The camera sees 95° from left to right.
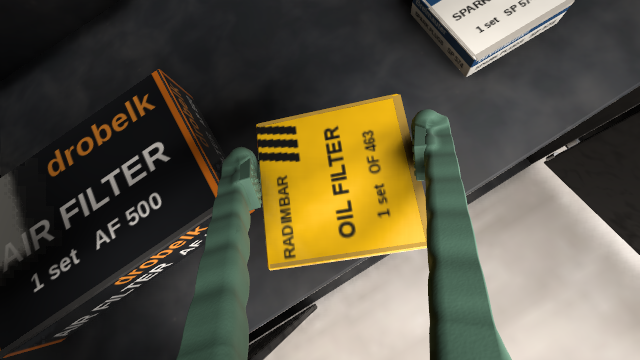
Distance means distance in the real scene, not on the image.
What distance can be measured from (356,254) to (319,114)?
0.264 ft

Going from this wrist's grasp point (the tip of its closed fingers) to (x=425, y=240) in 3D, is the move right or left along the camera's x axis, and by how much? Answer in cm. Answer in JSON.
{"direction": "right", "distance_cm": 4.4}

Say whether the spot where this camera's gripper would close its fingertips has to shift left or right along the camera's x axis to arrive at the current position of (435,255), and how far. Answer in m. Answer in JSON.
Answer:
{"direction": "right", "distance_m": 0.023}

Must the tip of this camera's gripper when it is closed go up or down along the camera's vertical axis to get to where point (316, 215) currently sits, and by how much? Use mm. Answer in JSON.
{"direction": "down", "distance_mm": 37}

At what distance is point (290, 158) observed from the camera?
16.4 cm

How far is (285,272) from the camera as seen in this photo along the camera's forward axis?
10.68 inches

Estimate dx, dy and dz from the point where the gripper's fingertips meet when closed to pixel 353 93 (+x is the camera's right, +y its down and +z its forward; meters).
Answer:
(0.027, -0.071, 0.130)

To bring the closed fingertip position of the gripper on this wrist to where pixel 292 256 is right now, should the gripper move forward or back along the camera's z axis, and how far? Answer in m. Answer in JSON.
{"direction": "back", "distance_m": 0.022}

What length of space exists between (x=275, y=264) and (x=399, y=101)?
11.0 cm

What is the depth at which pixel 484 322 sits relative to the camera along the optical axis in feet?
0.188

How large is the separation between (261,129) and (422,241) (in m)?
0.108

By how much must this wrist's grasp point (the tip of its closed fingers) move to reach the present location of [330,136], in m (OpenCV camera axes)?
(-0.001, -0.006, -0.009)

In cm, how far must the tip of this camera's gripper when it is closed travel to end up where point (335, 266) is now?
13.4

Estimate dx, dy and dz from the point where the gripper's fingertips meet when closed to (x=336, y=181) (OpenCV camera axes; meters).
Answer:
(0.001, 0.019, -0.016)

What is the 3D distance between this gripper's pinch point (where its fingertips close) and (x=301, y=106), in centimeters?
15.2

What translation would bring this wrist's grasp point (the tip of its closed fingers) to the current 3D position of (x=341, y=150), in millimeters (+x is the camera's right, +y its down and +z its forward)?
(4, 2, -12)

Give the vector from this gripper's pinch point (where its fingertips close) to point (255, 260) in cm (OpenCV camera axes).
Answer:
(-6.9, 9.6, 10.7)

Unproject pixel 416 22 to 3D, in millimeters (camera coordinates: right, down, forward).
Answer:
(102, -166, 308)

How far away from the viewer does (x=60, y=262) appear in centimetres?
25.4

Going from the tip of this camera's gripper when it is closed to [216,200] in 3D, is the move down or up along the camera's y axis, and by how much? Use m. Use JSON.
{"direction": "down", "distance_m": 0.028}
